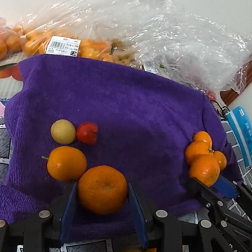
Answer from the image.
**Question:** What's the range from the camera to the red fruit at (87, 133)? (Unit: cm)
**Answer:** 14.1cm

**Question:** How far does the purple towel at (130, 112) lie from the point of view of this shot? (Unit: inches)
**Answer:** 8.3in

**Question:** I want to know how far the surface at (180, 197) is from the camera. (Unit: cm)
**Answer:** 16.7cm

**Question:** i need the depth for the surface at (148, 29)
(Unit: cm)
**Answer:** 24.8cm

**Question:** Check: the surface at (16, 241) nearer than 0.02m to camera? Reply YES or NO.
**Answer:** NO

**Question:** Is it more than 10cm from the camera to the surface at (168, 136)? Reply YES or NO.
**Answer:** YES

